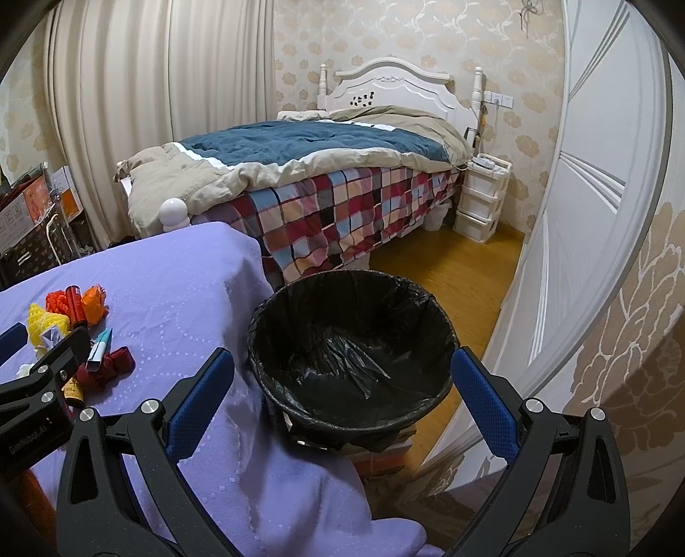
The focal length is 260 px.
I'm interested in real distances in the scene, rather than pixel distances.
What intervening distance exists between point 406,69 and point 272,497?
2423 millimetres

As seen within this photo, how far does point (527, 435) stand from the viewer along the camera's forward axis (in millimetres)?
49

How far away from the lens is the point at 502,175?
1.379m

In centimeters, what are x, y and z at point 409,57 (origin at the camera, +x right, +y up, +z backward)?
(54.4, 179.4, -156.5)

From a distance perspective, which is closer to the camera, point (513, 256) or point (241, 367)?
point (241, 367)

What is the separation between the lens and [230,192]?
0.507 meters

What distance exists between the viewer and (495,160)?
1529mm

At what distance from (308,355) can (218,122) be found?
7.333ft

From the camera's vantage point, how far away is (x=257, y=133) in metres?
1.177

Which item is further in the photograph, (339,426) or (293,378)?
(293,378)

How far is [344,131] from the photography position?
123.3 cm

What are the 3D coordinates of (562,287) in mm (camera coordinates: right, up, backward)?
(327, -17, -292)

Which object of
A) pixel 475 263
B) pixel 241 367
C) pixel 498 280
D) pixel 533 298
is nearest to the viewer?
pixel 241 367

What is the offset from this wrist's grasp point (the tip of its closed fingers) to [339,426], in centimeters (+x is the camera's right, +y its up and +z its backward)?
(-0.5, -11.1, -10.0)

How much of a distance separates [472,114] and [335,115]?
1.050 meters

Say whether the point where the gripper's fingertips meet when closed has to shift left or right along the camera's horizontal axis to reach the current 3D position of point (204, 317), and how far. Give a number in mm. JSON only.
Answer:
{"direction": "left", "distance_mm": 143}

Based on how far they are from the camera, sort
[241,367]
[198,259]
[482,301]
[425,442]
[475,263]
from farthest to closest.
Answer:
[475,263], [482,301], [425,442], [198,259], [241,367]

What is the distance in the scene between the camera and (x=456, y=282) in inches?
51.99

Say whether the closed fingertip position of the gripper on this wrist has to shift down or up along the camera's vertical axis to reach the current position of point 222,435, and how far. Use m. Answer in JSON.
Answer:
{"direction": "down", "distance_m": 0.077}

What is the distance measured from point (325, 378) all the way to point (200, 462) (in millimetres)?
282

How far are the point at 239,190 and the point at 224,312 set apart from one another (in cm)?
37.0

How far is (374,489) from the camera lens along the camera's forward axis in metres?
0.567

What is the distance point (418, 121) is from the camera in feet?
4.850

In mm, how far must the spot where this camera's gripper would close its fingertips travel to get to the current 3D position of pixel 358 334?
333

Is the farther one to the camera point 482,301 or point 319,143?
point 482,301

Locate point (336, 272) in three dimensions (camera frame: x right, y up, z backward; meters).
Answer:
(-0.011, 0.006, -0.429)

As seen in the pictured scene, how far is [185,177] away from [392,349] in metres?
0.600
